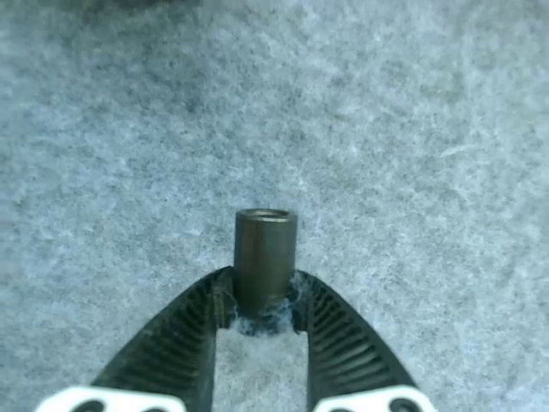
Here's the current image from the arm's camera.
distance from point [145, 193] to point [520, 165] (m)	0.146
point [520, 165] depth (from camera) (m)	0.153
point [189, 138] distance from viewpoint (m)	0.148
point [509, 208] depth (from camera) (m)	0.154
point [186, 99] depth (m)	0.147
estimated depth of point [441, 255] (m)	0.154
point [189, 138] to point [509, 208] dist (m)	0.128
